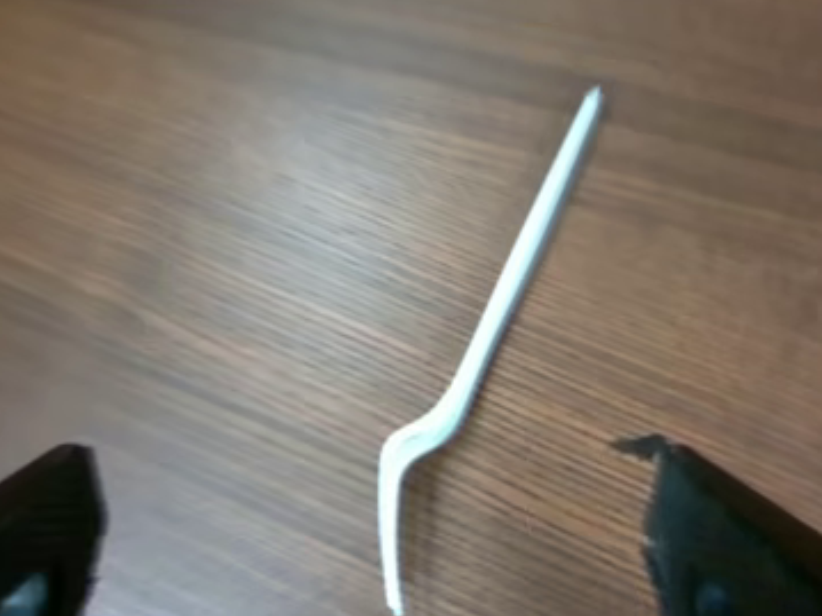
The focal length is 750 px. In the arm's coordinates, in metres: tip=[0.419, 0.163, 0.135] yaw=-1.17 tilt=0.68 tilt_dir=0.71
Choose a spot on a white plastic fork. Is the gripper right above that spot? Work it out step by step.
White plastic fork: at (427, 433)
Spot straight below the gripper: (485, 408)
Offset right in the image ≈ -0.019 m
Offset up in the image ≈ -0.008 m
Image right, in the arm's axes = (cos(yaw), sin(yaw)) = (cos(-1.17), sin(-1.17)) = (0.390, -0.921)
Image up, in the arm's axes = (-sin(yaw), cos(yaw)) = (0.921, 0.390)
Move = offset right · image right + offset up · image up = -0.019 · (0.390, -0.921) + (-0.008) · (0.921, 0.390) = (-0.015, 0.014) m
New position = tip + move = (0.419, 0.163) + (-0.015, 0.014) = (0.404, 0.177) m
Distance to move = √((-0.015)² + 0.014²) = 0.021 m
Lined up (within 0.02 m)? 0.021 ≥ 0.02, so no
